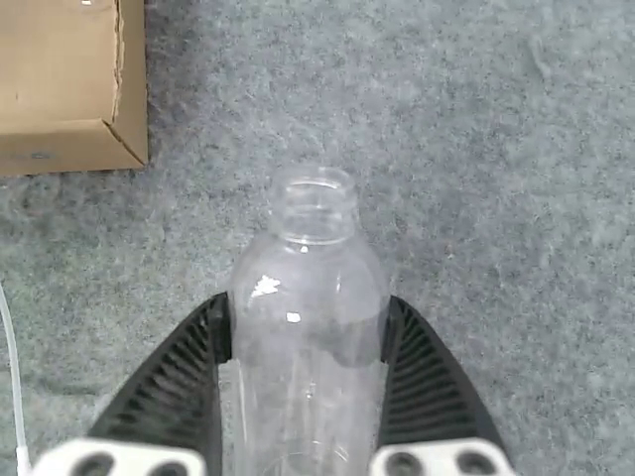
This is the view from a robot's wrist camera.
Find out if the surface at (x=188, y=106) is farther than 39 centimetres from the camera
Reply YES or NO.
NO

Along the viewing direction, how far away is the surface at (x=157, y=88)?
Approx. 23.3 centimetres

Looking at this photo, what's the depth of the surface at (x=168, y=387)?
Approx. 9.4 centimetres

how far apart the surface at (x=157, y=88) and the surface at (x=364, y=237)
Approx. 13.1 centimetres

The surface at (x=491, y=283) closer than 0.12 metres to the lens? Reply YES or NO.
NO

